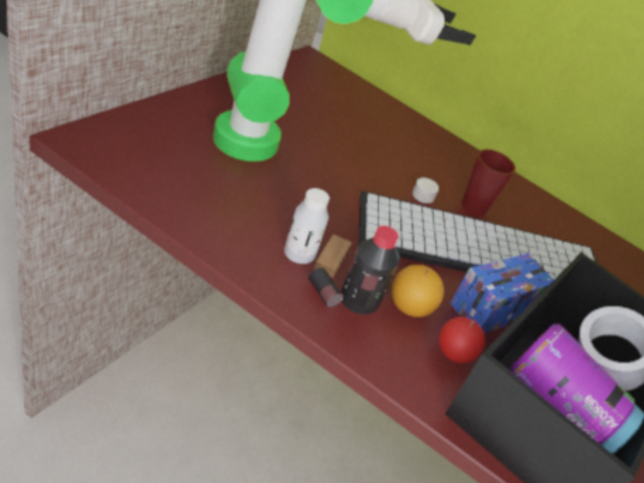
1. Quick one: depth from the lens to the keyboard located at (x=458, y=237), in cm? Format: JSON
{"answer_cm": 102.3}
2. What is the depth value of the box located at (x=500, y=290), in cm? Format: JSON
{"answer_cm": 86.0}
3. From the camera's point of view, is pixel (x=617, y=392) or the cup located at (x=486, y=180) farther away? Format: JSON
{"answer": "cup located at (x=486, y=180)"}
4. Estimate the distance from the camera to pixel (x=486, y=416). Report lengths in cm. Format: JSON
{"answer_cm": 73.8}
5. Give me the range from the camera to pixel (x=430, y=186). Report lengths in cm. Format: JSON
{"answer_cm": 109.8}
